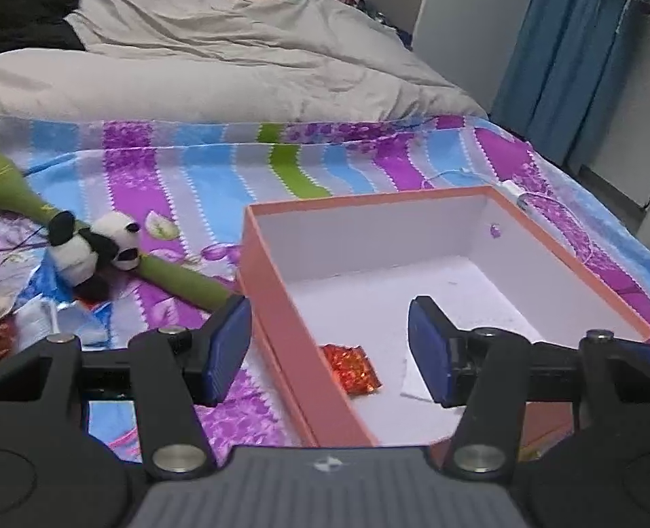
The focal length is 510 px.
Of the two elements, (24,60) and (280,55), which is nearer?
(24,60)

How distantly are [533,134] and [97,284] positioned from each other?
2353 millimetres

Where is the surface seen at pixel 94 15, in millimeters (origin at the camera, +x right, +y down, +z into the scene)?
(-518, -532, 941)

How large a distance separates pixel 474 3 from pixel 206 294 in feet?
6.671

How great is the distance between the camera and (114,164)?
2.214 feet

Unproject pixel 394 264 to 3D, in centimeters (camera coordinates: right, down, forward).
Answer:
(8.9, 0.1, 65.4)

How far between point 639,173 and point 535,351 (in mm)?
2523

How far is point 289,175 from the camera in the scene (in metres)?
0.780

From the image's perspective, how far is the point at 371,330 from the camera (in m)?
0.565

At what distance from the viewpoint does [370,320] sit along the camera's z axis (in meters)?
0.577

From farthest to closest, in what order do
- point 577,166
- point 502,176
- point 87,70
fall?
point 577,166
point 502,176
point 87,70

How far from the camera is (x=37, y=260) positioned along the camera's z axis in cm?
53.8

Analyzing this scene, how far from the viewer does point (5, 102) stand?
0.621 metres

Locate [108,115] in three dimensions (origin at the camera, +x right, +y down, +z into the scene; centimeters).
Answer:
(-32.7, -21.4, 68.9)

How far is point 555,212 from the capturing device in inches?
32.91

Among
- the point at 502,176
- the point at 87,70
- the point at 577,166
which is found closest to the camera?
the point at 87,70

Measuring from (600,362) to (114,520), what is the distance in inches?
3.29

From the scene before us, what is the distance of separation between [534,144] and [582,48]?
554 mm

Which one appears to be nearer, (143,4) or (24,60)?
(24,60)

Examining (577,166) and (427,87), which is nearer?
(427,87)

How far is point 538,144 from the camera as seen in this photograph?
2336mm

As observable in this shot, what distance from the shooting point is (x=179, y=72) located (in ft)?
2.563

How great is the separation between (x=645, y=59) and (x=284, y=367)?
2.330 metres
